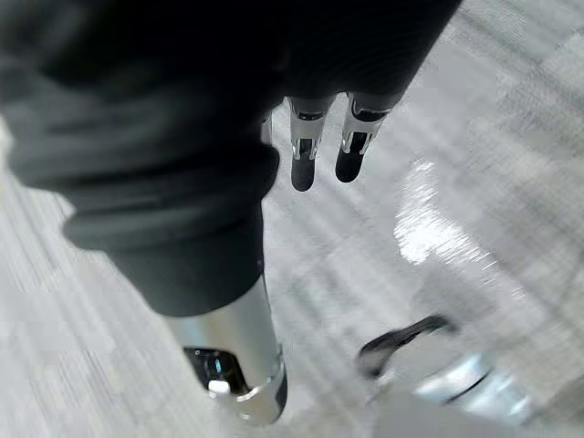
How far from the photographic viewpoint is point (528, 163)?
20.83 inches

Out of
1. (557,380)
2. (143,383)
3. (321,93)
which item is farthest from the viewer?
(143,383)

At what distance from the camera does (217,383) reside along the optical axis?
8.9cm

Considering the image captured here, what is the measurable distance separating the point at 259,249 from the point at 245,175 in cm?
3.3

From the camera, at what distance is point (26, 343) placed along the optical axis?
79.9cm

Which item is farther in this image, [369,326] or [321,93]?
[369,326]

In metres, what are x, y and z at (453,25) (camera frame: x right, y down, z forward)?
(0.372, -0.454, 0.602)

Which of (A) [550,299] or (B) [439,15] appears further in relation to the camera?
(A) [550,299]

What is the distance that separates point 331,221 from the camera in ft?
1.96

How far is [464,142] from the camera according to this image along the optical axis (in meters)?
0.56

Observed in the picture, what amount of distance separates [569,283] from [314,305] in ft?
1.48

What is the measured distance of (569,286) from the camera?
0.47 m

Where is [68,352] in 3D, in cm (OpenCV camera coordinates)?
(-58.7, 33.3, 74.4)

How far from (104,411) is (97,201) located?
34.53 inches

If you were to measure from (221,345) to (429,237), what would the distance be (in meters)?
0.56

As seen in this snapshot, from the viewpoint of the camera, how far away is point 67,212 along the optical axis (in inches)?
32.38

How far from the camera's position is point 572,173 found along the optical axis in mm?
509

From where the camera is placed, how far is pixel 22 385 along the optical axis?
78.6 cm

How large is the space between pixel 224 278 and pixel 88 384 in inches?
34.96

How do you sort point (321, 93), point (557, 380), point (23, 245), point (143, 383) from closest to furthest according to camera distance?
point (321, 93) < point (557, 380) < point (143, 383) < point (23, 245)

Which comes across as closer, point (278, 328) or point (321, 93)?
point (321, 93)

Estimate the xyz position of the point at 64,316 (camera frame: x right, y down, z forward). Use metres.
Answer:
(-0.616, 0.241, 0.767)

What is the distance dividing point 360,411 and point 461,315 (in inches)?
9.94
